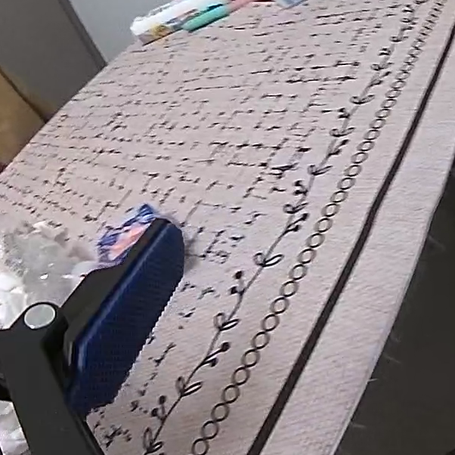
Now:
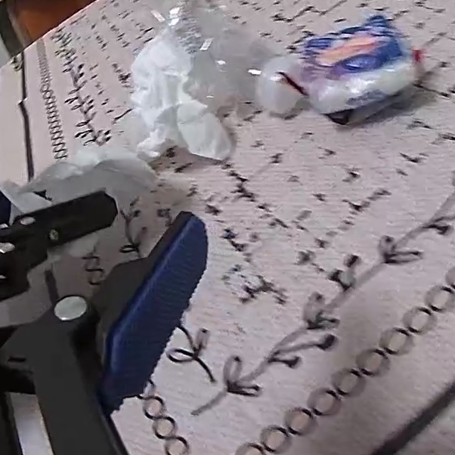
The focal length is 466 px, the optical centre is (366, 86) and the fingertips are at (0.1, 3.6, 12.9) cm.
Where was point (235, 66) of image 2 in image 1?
[55, 276]
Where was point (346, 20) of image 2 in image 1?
[132, 209]
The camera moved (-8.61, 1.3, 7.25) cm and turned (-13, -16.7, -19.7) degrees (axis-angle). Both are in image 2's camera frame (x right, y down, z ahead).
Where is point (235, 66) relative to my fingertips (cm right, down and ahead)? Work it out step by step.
In image 1: (55, 276)
Lens distortion: too large to triangulate
Depth ≈ 26.0 cm
Right of the camera ≈ -7.5 cm
Down from the camera ≈ -1.2 cm
Offset = (right, down, depth) - fingertips = (-7.5, -1.2, 26.0) - (0.1, 3.6, 12.9) = (-7.6, -4.8, 13.1) cm
Is that point where the fingertips would close? no
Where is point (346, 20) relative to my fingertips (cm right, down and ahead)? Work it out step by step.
In image 1: (132, 209)
Lens distortion: too large to triangulate
Depth ≈ 34.1 cm
Right of the camera = (x - centre x) · depth / focal length = (346 - 366) · 34.1 / 466 = -1.5 cm
Down from the camera = (y - centre y) · depth / focal length = (20 - 86) · 34.1 / 466 = -4.8 cm
Offset = (right, down, depth) - fingertips = (-1.5, -4.8, 34.1) - (0.1, 3.6, 12.9) = (-1.6, -8.4, 21.2) cm
Is that point where the fingertips would close? no
